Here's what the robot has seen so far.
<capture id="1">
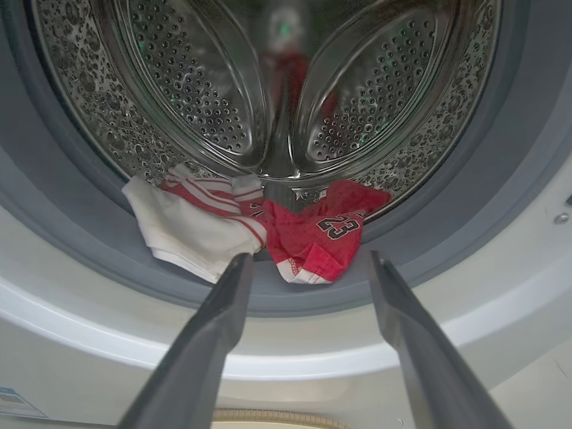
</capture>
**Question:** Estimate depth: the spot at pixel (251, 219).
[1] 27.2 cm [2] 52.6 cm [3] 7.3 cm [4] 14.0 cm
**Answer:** 1

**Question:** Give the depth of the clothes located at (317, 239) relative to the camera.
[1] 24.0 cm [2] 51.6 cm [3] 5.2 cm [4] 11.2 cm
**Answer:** 1

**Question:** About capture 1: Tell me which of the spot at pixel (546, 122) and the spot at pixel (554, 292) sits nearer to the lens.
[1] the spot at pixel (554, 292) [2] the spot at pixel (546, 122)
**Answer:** 2

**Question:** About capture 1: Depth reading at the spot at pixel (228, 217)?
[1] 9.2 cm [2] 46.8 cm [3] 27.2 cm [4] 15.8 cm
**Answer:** 3

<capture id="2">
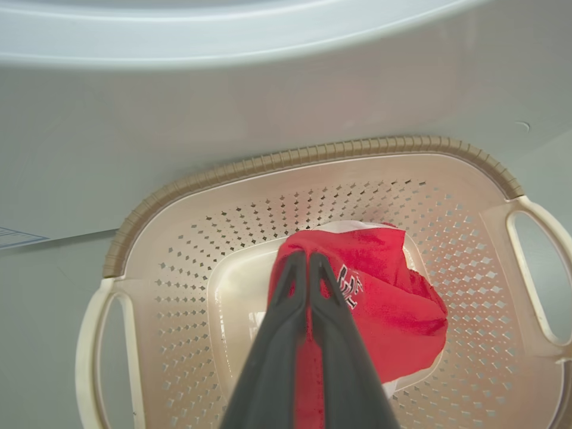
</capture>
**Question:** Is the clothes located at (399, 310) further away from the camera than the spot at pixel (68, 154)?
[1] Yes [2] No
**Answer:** 1

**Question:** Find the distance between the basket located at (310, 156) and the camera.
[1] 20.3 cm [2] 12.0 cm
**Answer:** 1

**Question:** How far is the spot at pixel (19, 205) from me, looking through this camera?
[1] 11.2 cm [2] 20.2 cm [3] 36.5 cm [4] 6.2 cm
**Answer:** 2

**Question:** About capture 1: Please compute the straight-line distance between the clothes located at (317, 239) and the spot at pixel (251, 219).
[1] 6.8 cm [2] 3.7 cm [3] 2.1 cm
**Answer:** 1

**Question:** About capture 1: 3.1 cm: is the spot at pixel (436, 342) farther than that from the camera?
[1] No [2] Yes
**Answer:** 2

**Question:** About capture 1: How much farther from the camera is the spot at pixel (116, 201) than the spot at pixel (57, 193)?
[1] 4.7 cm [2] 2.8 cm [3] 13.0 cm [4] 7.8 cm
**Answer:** 1

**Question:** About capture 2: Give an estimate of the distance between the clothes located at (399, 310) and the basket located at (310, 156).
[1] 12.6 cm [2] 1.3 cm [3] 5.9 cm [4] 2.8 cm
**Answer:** 1

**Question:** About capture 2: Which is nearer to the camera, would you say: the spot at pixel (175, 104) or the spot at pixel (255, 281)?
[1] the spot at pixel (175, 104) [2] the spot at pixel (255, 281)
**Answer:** 1

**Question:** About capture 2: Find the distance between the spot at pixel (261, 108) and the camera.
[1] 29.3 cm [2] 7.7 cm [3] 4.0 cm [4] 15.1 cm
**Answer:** 4

